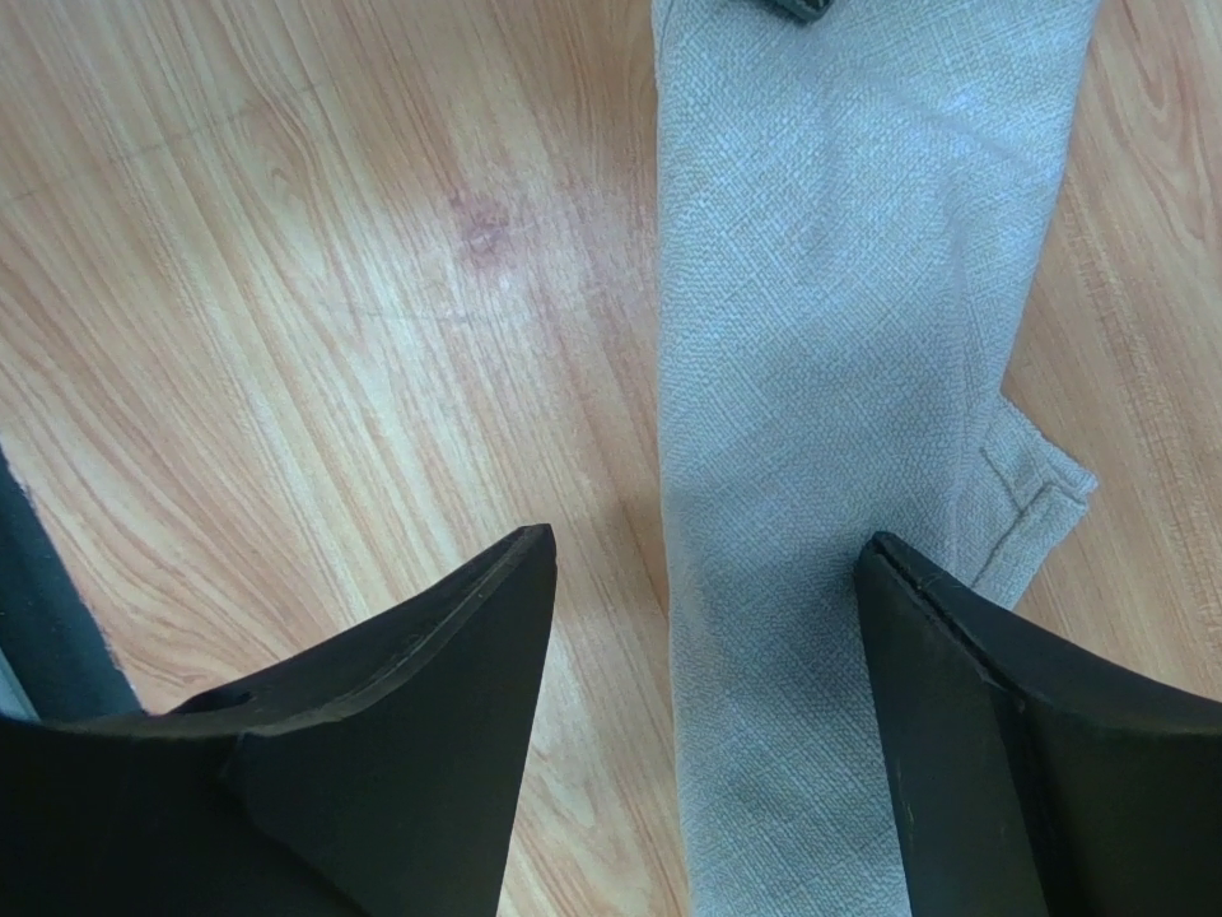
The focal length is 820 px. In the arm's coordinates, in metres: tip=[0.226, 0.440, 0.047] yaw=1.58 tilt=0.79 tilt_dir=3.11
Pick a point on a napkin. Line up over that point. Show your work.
Napkin: at (821, 287)
Spot straight below the gripper: (704, 550)
Error right in the image ~ 0.020 m
Error up in the image ~ 0.047 m
Image right, in the arm's axes = (cos(yaw), sin(yaw)) = (cos(1.58), sin(1.58)) = (-0.009, 1.000)
Image up, in the arm's axes = (-sin(yaw), cos(yaw)) = (-1.000, -0.009)
Move = error right * image right + error up * image up = 0.020 * (-0.009, 1.000) + 0.047 * (-1.000, -0.009) = (-0.047, 0.020) m
New position = tip + move = (0.226, 0.440) + (-0.047, 0.020) = (0.179, 0.460) m
Distance to move = sqrt((-0.047)**2 + 0.020**2) = 0.051 m
Lined up already (within 0.02 m)? 0.051 >= 0.02, so no
